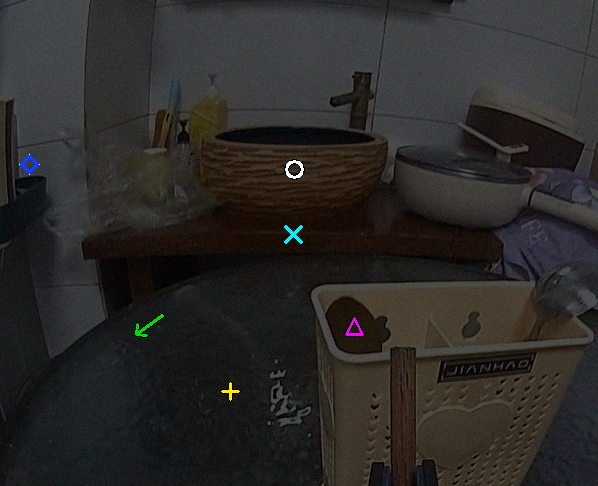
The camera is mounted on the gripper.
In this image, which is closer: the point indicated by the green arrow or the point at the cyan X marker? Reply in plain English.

The point indicated by the green arrow, it seems.

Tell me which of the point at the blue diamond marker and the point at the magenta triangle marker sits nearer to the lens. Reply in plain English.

The point at the magenta triangle marker is the nearer one.

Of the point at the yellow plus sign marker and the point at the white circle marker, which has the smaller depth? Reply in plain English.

Should be the point at the yellow plus sign marker.

